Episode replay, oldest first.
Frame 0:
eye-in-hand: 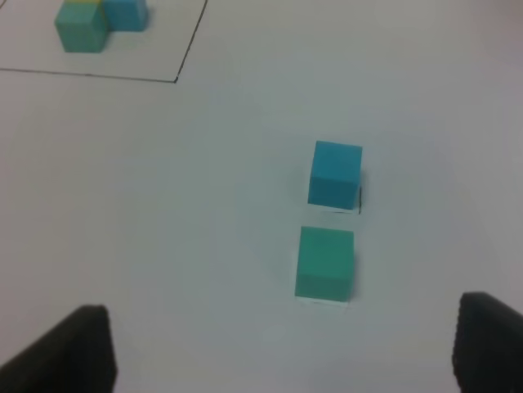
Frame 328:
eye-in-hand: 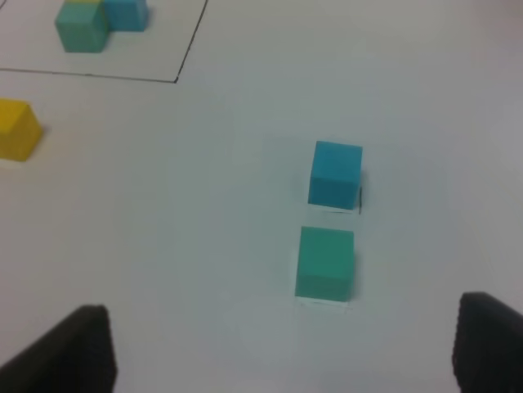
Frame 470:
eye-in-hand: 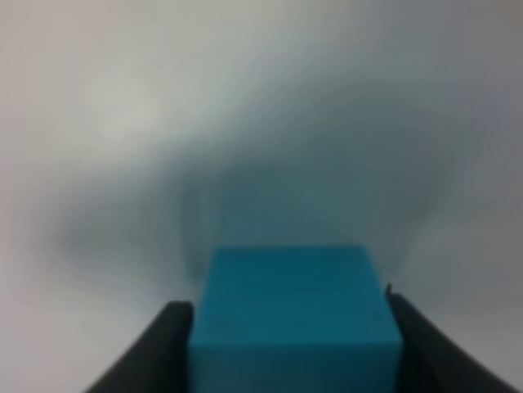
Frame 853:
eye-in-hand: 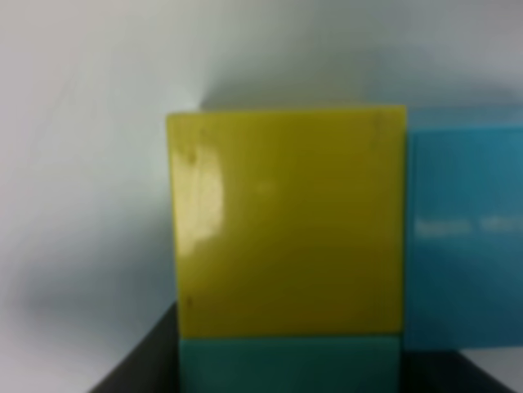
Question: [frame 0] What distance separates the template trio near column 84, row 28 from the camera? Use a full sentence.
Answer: The template trio near column 84, row 28 lies at roughly 54.7cm from the camera.

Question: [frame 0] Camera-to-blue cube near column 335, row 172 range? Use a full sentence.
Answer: From the lens, the blue cube near column 335, row 172 is about 41.2cm away.

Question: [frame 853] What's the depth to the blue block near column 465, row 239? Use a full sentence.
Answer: From where the picture was taken, the blue block near column 465, row 239 is about 8.7cm away.

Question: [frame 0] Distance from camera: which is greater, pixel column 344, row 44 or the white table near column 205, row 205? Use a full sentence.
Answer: Measured from the camera, the farther of pixel column 344, row 44 and the white table near column 205, row 205 is pixel column 344, row 44.

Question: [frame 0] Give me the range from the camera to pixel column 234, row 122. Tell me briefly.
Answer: From the lens, pixel column 234, row 122 is about 50.4cm away.

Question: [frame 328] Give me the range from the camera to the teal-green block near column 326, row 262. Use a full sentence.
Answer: Seen from the camera, the teal-green block near column 326, row 262 lies at a depth of 36.1cm.

